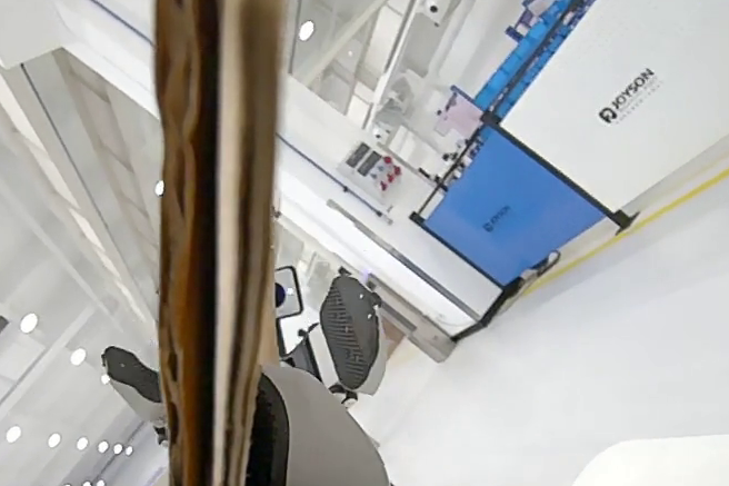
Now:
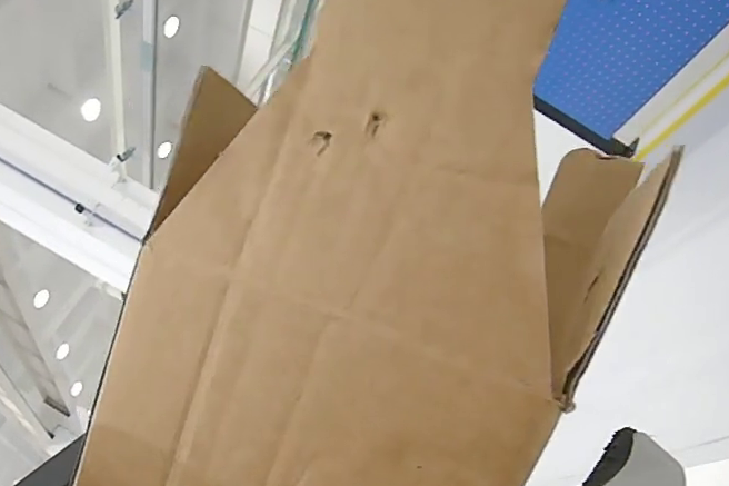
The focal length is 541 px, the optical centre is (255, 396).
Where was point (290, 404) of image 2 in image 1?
moved
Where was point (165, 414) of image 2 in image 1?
moved
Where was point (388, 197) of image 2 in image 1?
moved
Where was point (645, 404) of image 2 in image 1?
out of view
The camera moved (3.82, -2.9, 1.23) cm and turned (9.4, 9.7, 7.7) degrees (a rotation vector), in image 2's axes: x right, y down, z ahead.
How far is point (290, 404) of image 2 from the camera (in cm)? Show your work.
Same point in image 1: it moved, so can't triangulate
Depth by eye ~ 10.9 cm
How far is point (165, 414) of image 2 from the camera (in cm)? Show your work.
Same point in image 1: it moved, so can't triangulate
Depth by eye ~ 12.4 cm
